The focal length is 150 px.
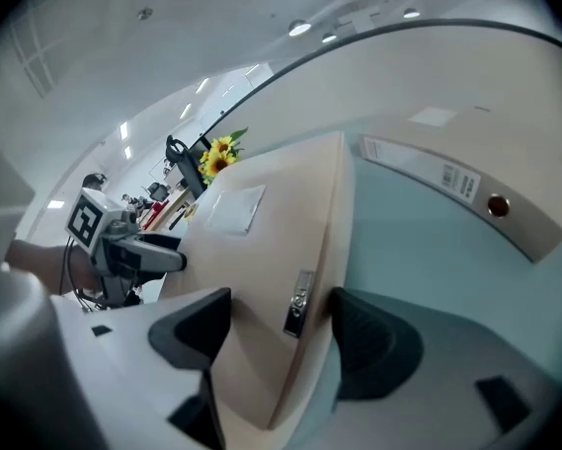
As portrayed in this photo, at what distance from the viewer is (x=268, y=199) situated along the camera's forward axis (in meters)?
0.119

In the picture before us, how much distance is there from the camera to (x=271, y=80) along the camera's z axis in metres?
0.408

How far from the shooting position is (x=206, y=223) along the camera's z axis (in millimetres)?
147

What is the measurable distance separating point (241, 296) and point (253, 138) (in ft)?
2.515

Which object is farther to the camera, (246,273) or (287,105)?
(287,105)

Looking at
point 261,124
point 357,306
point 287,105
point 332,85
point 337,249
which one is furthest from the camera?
point 261,124

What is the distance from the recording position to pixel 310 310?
0.074 m

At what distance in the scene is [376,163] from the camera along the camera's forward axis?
9.36 inches

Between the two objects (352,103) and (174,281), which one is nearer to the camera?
(174,281)

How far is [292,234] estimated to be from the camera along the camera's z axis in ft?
0.324

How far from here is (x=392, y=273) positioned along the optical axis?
13.1 cm

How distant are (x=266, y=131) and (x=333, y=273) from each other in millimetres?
706

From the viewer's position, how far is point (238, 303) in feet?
0.319

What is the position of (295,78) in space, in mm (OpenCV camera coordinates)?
(52, -498, 370)

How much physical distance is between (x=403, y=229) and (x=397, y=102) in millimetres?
449

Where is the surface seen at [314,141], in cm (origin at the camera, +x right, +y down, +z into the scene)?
(3.1, -7.6, 12.2)

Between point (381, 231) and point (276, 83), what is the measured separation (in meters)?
0.596

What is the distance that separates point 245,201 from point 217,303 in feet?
0.284

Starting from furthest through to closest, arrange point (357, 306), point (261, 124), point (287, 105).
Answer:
point (261, 124) → point (287, 105) → point (357, 306)

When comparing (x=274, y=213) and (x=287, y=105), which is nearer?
(x=274, y=213)

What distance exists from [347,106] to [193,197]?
1.414 metres

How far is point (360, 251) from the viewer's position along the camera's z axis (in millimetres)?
167

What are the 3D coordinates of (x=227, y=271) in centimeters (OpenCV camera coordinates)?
(-4.2, 3.7, 11.1)
